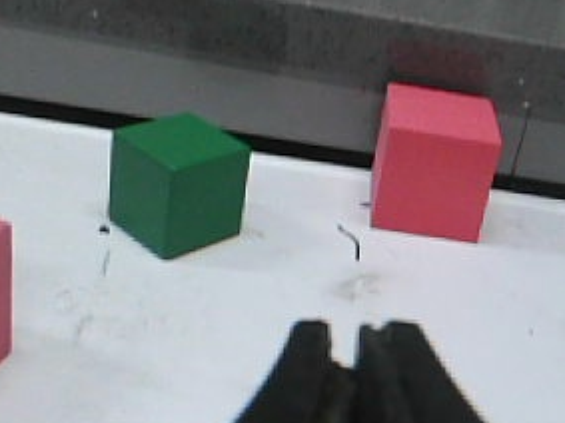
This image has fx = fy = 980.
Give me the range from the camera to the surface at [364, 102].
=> approximately 22.3 in
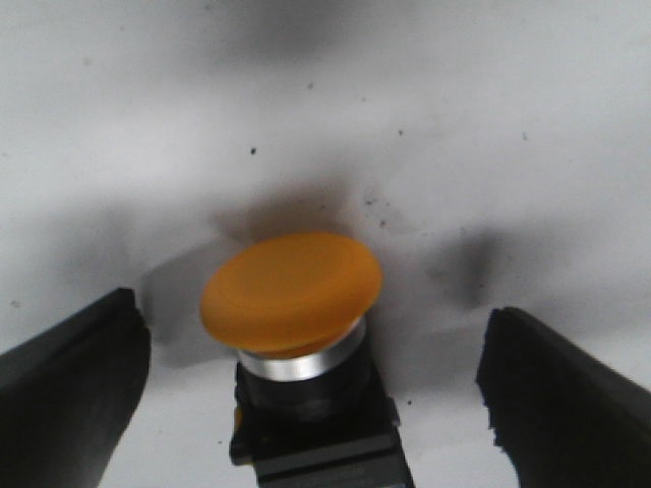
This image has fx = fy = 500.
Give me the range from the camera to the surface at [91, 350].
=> approximately 3.3 in
